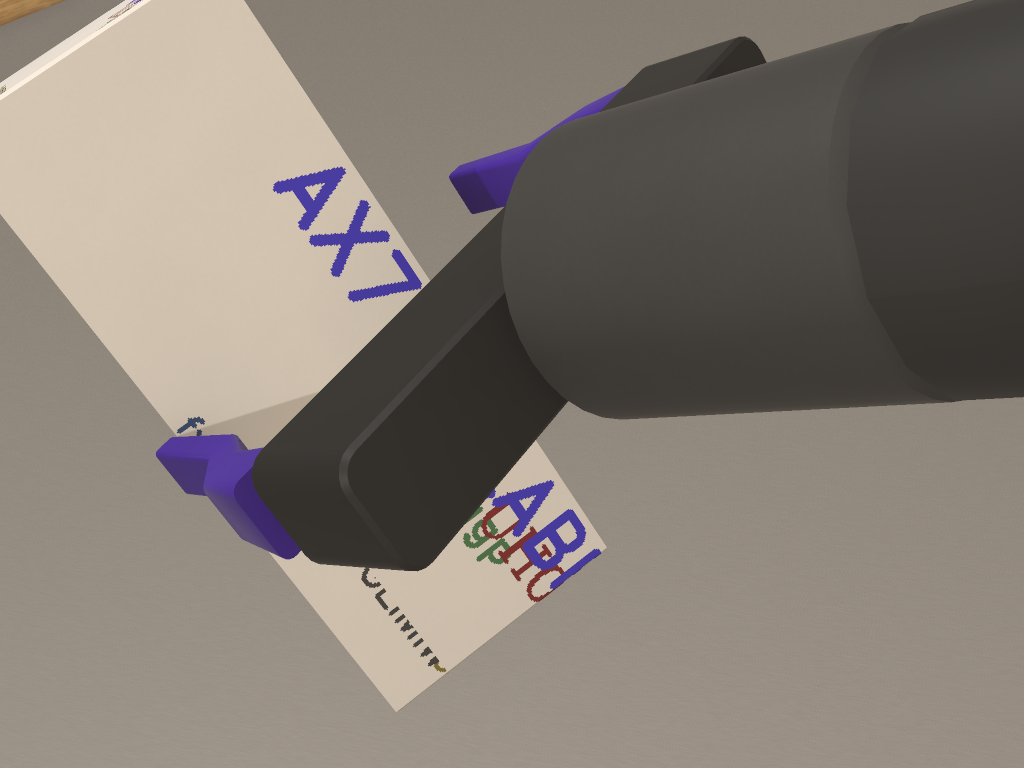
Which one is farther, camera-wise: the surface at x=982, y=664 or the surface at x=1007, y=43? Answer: It would be the surface at x=982, y=664.
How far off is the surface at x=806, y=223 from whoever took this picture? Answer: 0.6ft.
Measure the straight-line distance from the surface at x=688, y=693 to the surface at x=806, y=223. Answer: Best guess: 4.3ft.
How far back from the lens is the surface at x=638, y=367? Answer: 0.7ft, roughly.
